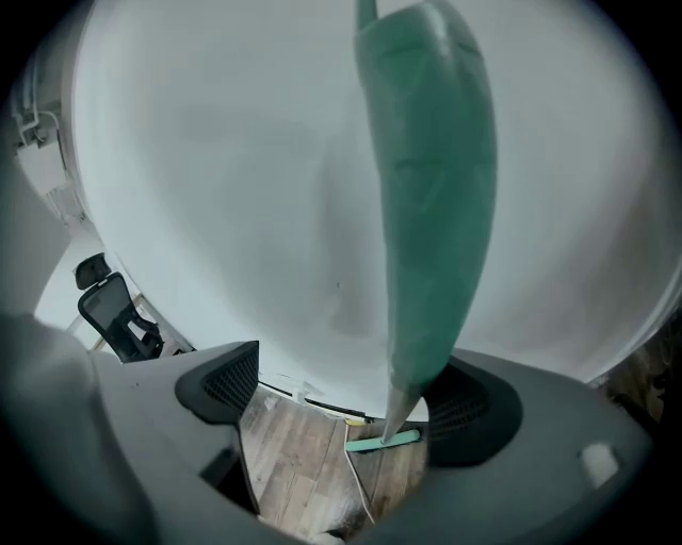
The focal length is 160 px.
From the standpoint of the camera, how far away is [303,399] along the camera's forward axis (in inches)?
11.74

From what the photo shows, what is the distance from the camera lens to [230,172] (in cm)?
9.8

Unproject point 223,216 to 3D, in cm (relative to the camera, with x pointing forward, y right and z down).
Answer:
(12.0, -9.9, -4.5)

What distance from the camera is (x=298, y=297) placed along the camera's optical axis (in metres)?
0.141

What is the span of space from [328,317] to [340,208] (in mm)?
96

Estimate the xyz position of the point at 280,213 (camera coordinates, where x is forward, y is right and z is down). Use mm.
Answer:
(105, -39, -38)

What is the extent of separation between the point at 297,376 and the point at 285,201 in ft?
0.976

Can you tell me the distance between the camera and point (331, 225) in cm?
9.9

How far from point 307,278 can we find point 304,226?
42 millimetres

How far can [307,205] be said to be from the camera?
97 mm

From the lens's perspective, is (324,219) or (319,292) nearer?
(324,219)

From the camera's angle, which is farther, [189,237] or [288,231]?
[189,237]

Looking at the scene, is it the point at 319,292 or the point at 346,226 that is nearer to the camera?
the point at 346,226

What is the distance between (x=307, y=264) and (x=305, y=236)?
0.022 meters

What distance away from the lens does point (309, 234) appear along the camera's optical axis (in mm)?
106

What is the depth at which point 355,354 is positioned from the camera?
0.167 meters

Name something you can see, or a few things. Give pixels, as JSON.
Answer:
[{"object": "floor", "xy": [298, 457]}]

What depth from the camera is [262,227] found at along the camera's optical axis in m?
0.114
